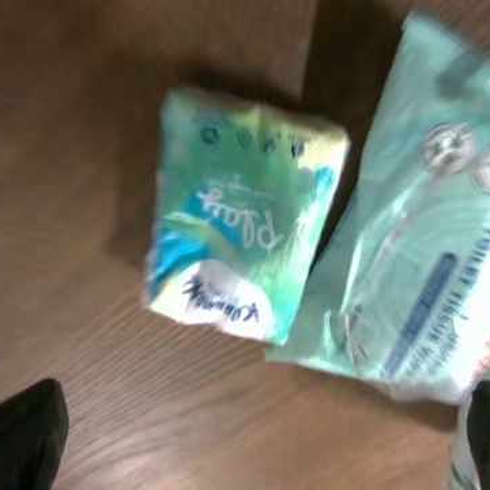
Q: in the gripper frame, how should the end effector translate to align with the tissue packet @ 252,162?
left by 0.003 m, up by 0.040 m

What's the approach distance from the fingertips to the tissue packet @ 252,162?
0.051 m

